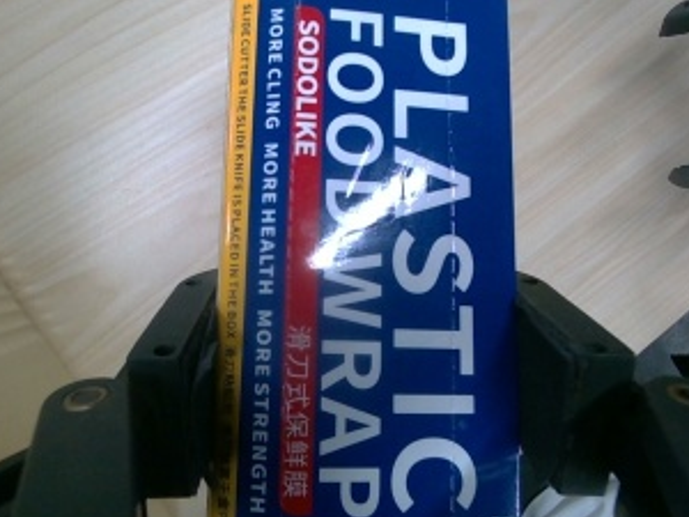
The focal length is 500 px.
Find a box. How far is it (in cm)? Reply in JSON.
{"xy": [366, 451], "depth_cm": 8.5}
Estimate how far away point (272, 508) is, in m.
0.082
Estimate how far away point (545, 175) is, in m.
0.332
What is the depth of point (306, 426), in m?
0.085
